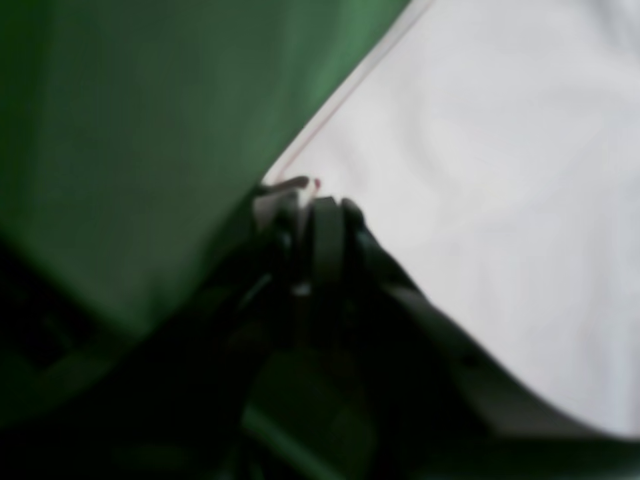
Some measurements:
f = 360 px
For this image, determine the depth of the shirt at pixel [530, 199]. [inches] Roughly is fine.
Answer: 10
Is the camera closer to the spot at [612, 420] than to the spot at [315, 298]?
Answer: no
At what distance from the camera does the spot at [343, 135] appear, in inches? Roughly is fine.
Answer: 8
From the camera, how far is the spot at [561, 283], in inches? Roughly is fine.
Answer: 10
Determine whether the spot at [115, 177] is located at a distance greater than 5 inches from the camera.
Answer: yes
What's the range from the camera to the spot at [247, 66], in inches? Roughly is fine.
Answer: 7
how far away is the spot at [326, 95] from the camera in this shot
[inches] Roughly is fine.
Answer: 8
